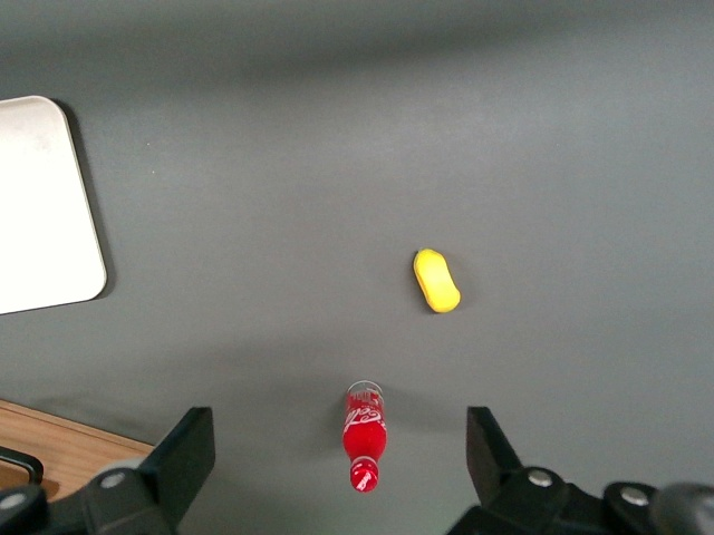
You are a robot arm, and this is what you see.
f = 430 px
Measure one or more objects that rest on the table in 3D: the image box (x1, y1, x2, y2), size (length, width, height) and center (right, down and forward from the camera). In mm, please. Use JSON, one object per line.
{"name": "red soda bottle", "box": [342, 380, 387, 493], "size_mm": [49, 38, 183], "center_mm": [10, 193, 518]}
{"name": "yellow toy", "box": [414, 249, 461, 313], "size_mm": [82, 41, 48], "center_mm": [100, 15, 559]}

